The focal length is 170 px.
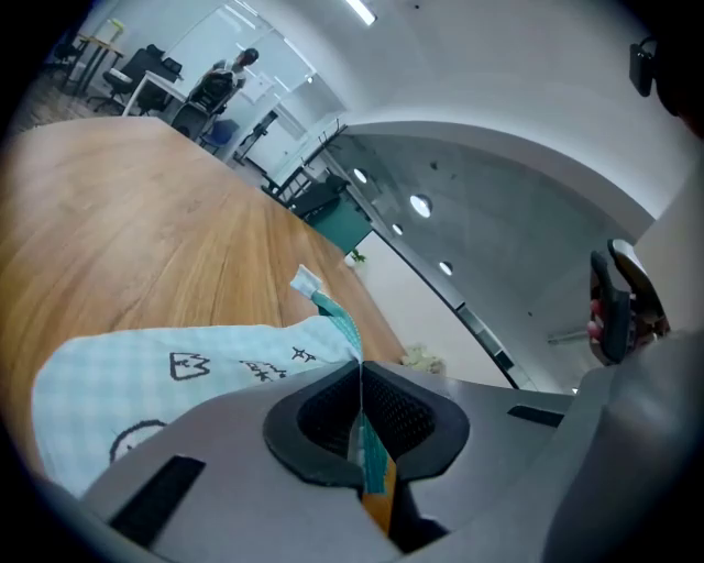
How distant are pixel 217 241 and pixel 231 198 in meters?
0.209

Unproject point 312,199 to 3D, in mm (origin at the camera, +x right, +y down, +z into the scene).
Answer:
(-410, -743, 1395)

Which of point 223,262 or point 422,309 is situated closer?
point 223,262

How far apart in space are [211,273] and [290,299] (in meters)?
0.133

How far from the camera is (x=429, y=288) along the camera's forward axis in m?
0.616

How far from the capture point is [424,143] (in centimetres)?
300.6

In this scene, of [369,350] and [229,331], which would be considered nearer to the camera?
[229,331]

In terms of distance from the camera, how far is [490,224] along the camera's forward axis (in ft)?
10.220

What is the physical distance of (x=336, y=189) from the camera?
1378 millimetres

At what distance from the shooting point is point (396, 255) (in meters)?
0.754

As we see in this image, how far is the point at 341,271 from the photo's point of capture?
656 mm

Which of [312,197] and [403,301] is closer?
[403,301]

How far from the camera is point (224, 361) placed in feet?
0.368

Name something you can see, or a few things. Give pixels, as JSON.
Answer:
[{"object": "pencil pouch", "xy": [165, 370]}]

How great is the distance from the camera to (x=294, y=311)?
0.263 m

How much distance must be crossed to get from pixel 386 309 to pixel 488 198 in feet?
12.165

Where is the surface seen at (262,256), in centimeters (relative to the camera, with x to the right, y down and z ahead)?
(-18.5, -4.7, 29.4)

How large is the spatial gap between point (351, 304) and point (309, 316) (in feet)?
0.706
